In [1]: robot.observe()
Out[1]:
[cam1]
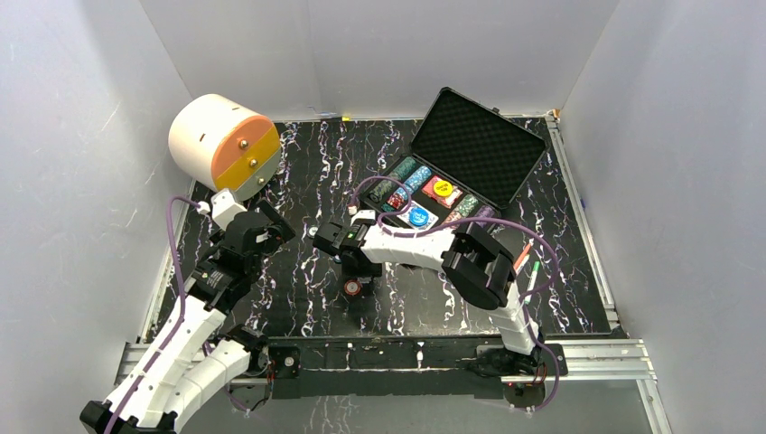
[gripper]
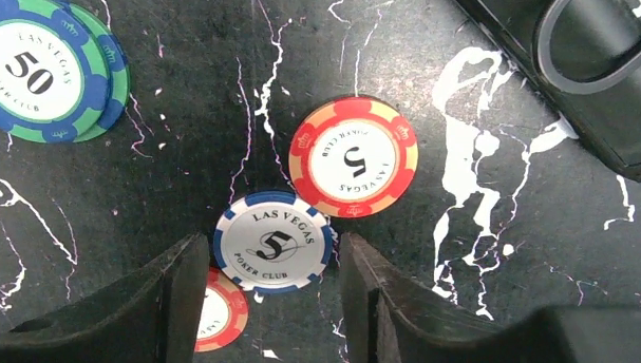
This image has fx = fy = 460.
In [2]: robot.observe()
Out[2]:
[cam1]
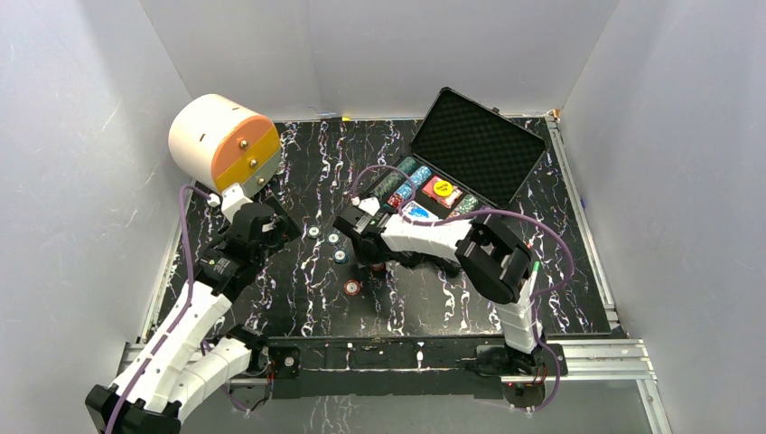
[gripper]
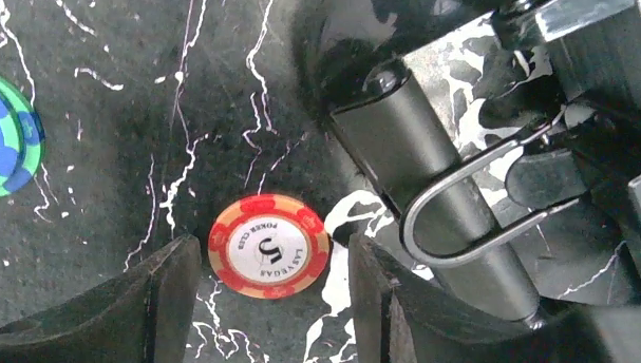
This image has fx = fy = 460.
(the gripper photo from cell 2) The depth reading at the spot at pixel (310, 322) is 16.9 cm.
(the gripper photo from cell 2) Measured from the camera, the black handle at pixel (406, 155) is 11.9 cm away.
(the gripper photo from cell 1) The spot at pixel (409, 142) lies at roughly 14.2 cm from the camera.
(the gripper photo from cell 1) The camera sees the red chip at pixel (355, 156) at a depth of 14.3 cm.
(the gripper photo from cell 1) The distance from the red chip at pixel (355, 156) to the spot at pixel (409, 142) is 1.7 cm.
